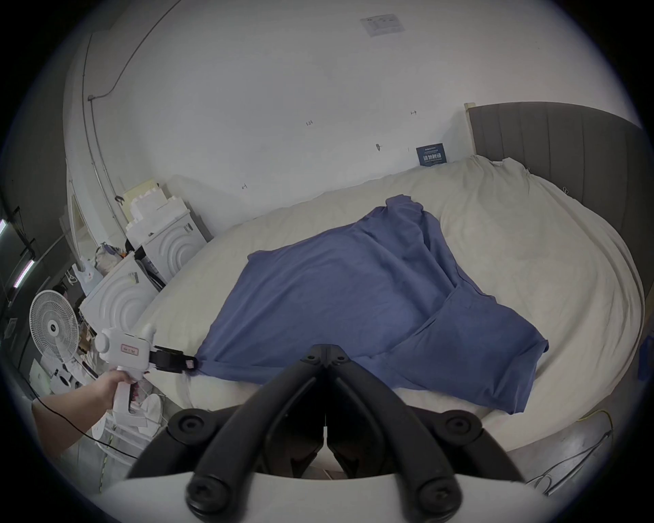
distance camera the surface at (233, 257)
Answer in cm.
Around 80.2 cm.
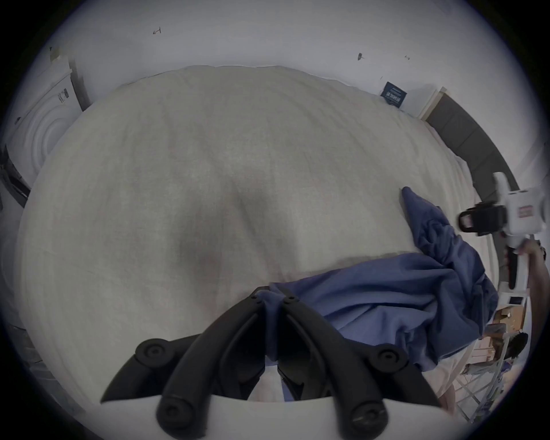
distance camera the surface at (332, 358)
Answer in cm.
Around 4.3 cm.
